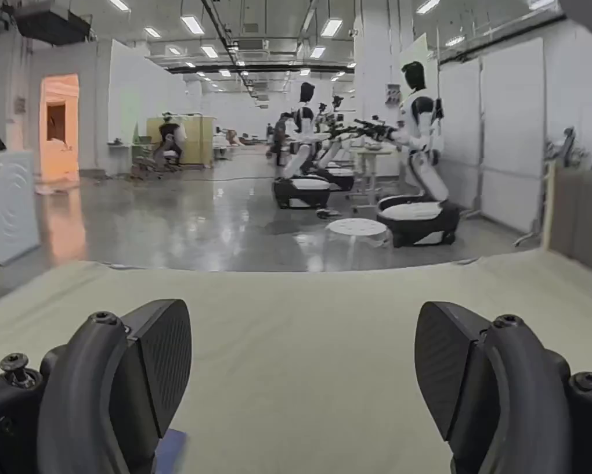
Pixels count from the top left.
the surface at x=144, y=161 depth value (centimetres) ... 669.1
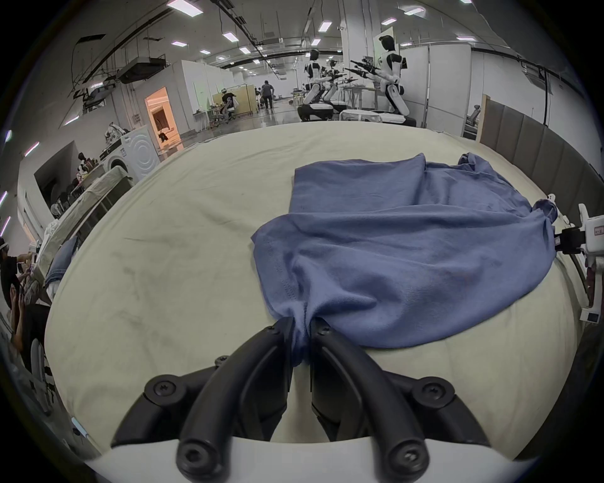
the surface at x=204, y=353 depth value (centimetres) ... 11.4
